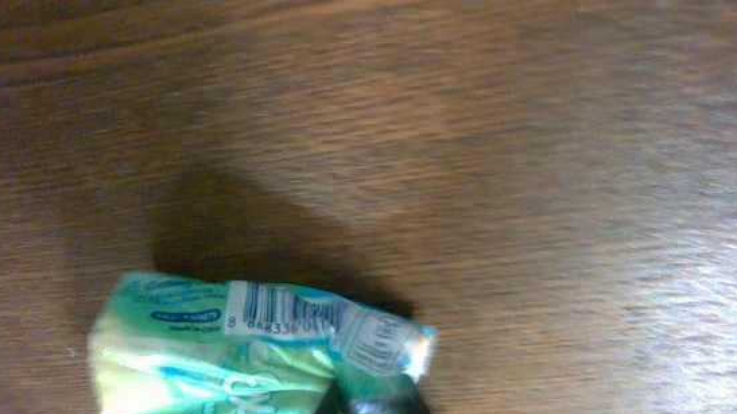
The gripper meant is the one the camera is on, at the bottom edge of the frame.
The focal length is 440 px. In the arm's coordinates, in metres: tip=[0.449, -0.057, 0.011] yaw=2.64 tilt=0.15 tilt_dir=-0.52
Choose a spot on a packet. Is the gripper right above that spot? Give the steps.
Packet: pixel (214, 364)
Where the gripper would land: (373, 398)
Offset right in the image ≈ -0.030 m
Offset up in the image ≈ 0.013 m
Image right, in the arm's axes = (cos(yaw), sin(yaw)) = (cos(2.64), sin(2.64)) = (-0.877, 0.481)
Image up, in the arm's axes = (-sin(yaw), cos(yaw)) = (-0.481, -0.877)
Move = offset right × image right + offset up × image up = -0.030 × (-0.877, 0.481) + 0.013 × (-0.481, -0.877) = (0.020, -0.026) m
Goal = tip + move = (0.449, -0.057) + (0.020, -0.026) = (0.469, -0.083) m
Length of the move = √(0.020² + (-0.026)²) = 0.033 m
Lined up (within 0.02 m)? 0.033 ≥ 0.02, so no
